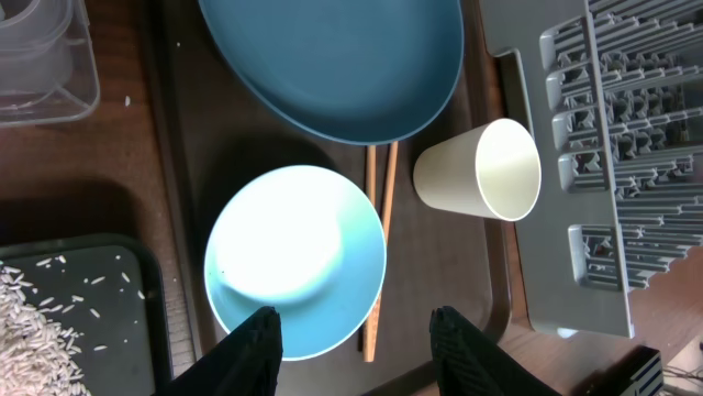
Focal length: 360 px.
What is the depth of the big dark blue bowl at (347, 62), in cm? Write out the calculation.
Actual size ≈ 16.6 cm
Edges: (236, 72), (459, 72)
Size in the image = 459 − 236 = 223 px
Depth = focal length × actual size / size in the image = 360 × 16.6 / 223 = 26.8 cm
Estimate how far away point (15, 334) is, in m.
0.183
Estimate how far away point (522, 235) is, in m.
0.391
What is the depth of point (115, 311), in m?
0.208
